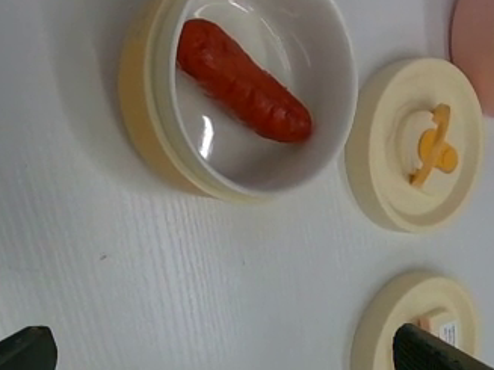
<question>At what distance from the camera does the sausage near [212, 56] appear, in metres? Tell me briefly.</question>
<answer>0.260 metres.</answer>
<question>open gripper how much for the sausage near [212, 56], in metres? Tell me briefly.</question>
<answer>About 0.024 metres, judging by the image.</answer>
<question>The white bowl near [265, 0] is how far from the camera, in metres? Answer in a sentence.</question>
<answer>The depth is 0.299 metres.</answer>
